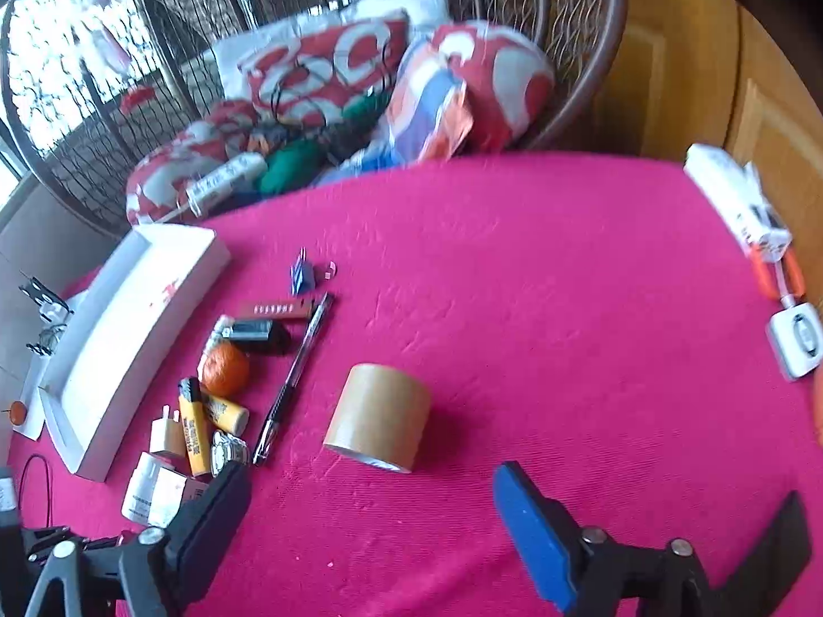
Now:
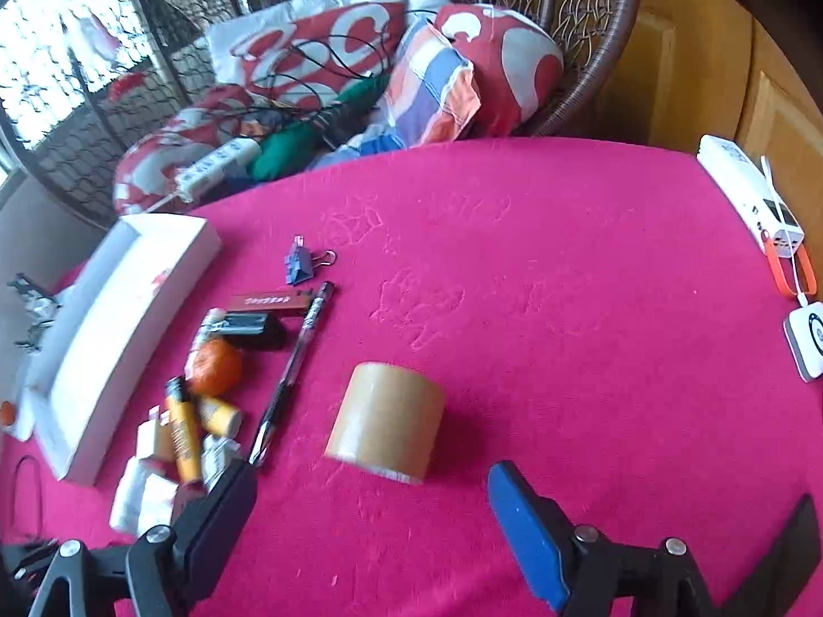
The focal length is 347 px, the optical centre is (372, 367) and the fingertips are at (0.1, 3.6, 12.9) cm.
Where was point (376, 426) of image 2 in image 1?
[370, 422]
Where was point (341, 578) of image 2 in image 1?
[336, 563]
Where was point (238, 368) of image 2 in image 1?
[245, 372]
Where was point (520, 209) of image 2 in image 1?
[511, 224]
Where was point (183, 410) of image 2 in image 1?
[193, 409]
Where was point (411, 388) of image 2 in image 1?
[401, 388]
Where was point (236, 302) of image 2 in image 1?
[244, 309]
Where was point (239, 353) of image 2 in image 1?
[246, 358]
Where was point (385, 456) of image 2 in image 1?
[378, 449]
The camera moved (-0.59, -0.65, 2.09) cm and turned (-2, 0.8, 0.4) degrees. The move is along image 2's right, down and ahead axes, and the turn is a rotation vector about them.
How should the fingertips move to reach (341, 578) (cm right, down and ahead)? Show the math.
Match in image 1: (336, 563)
Lens distortion: too large to triangulate
Depth ~ 17.2 cm
Right of the camera ~ -1.8 cm
Down from the camera ~ 12.1 cm
Offset = (right, down, depth) - fingertips = (-1.8, 12.1, 17.2) - (0.1, 3.6, 12.9) = (-1.9, 8.5, 4.3) cm
If I closed now, would that point be between the fingertips? no
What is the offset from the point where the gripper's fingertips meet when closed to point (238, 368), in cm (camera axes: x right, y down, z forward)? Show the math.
Match in image 1: (245, 372)
Lens distortion: small
With the camera's turn undone = (245, 372) rotated by (2, -0.8, -0.4) degrees = (239, 361)
Shift in y = 361 - 368 = -7 px, too small to triangulate
Depth ~ 23.3 cm
Right of the camera ~ -9.5 cm
Down from the camera ~ 0.1 cm
Offset = (right, down, depth) - fingertips = (-9.5, 0.1, 23.3) - (0.1, 3.6, 12.9) = (-9.6, -3.5, 10.4) cm
If I closed now, would that point be between the fingertips? no
